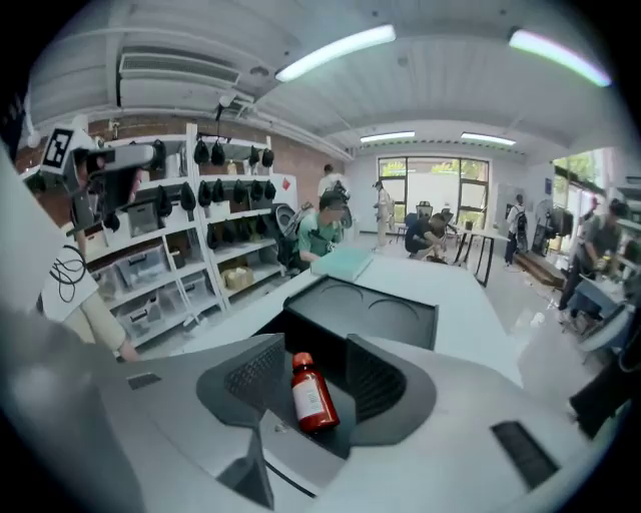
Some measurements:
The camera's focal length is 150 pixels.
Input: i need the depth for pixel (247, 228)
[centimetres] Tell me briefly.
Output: The z-distance from the camera to pixel (247, 228) is 174.5 centimetres.
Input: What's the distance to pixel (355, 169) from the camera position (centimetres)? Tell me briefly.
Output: Pixel (355, 169) is at a depth of 445.1 centimetres.
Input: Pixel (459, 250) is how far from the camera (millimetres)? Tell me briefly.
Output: From the lens, pixel (459, 250) is about 1821 millimetres away.
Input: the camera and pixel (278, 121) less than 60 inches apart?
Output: Nope
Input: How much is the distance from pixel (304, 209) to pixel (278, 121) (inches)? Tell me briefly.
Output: As the crow flies, pixel (304, 209) to pixel (278, 121) is 71.0 inches.
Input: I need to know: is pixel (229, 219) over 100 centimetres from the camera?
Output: Yep
